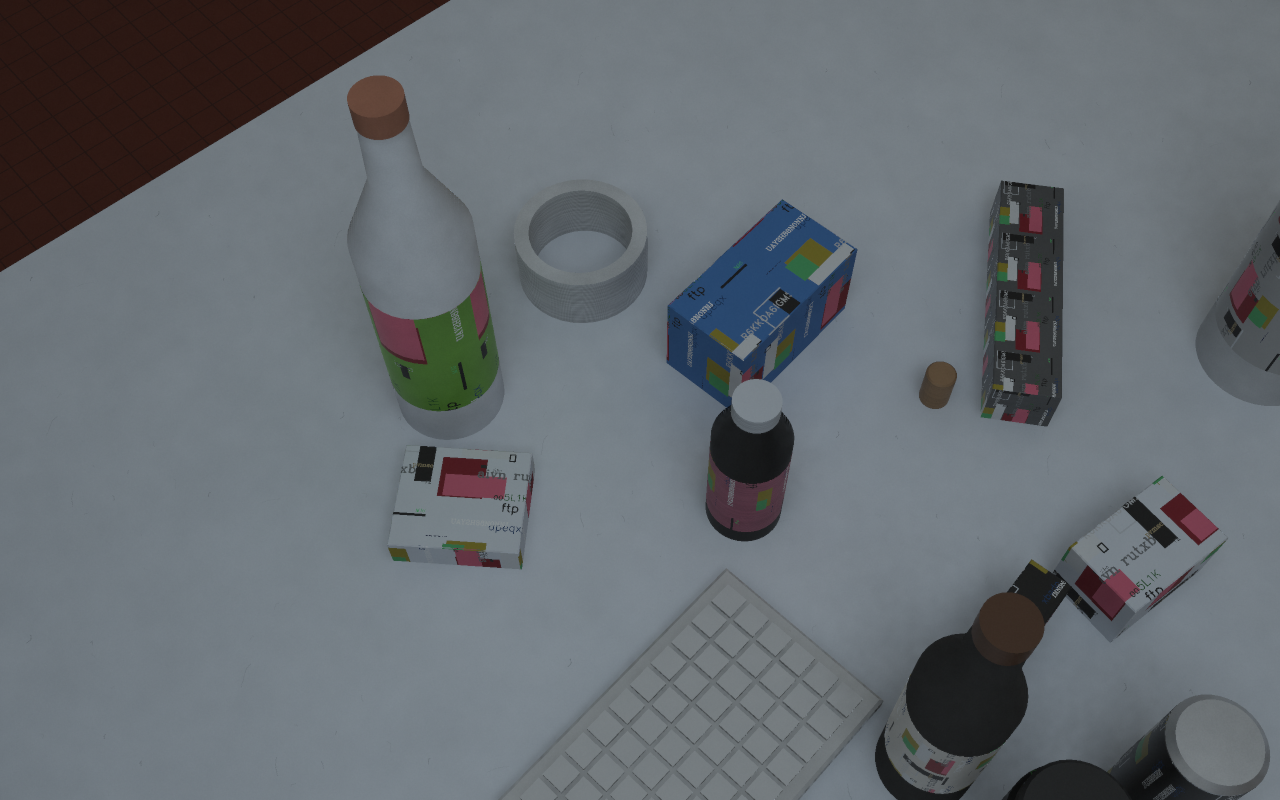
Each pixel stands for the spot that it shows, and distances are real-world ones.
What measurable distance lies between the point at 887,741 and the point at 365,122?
45.5 cm

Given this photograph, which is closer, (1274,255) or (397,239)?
(397,239)

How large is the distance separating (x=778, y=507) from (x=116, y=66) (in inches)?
61.66

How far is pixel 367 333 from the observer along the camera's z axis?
97.4cm

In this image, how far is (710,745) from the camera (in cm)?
79.7

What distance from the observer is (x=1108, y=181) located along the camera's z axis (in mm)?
1042

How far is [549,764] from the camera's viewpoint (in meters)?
0.795

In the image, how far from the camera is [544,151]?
106.4cm

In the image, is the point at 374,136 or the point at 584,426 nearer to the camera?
the point at 374,136

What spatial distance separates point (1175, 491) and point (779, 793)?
0.319 m

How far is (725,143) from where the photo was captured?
106.6 centimetres

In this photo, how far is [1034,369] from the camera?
2.971 feet

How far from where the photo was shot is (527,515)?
887 millimetres

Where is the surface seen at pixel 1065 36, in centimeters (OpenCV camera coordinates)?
(36.4, -31.1, 112.5)

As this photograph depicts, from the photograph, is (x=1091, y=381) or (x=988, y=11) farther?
(x=988, y=11)

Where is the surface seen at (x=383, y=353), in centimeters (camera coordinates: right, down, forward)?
(-16.8, -3.1, 86.3)

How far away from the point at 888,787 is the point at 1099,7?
2.350 ft

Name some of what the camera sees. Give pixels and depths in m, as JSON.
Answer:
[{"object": "bottle", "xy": [749, 462], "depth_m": 0.796}]
